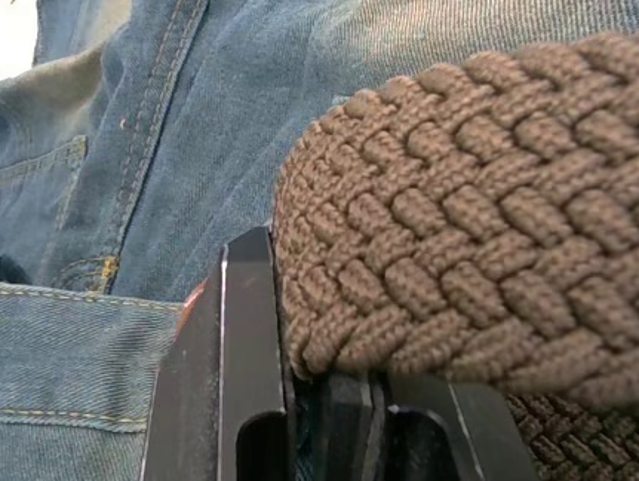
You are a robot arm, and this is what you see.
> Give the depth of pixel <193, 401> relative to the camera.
From where the picture was taken, pixel <193, 401> is about 6 centimetres away.
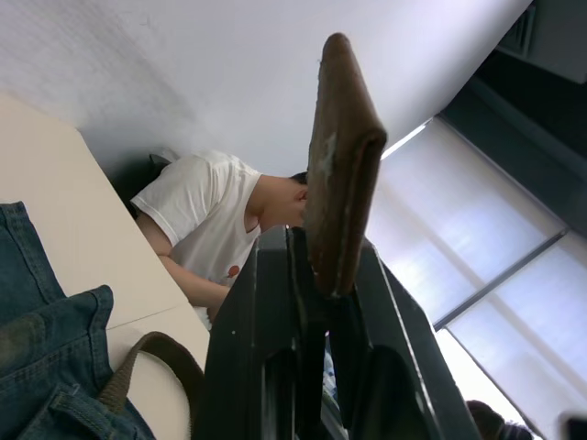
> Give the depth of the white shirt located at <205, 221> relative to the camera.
From where the picture was taken, the white shirt located at <205, 221> is about 91 centimetres away.
